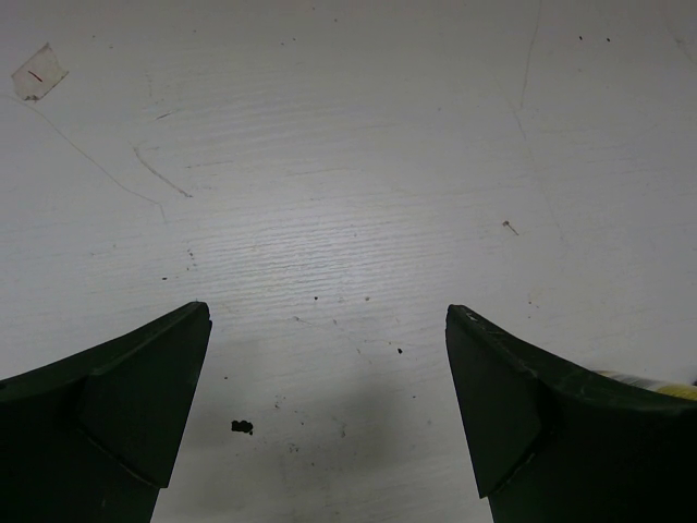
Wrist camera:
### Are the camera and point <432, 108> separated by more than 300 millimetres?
nope

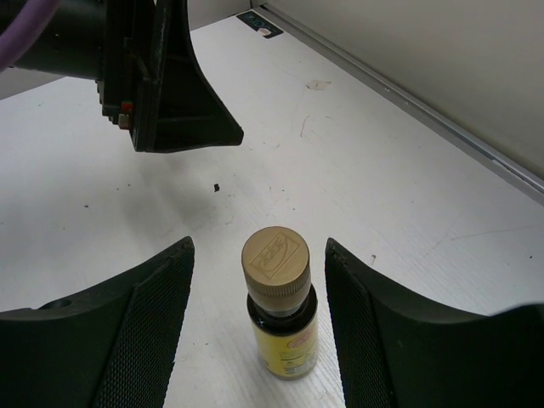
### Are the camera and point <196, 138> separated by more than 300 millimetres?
nope

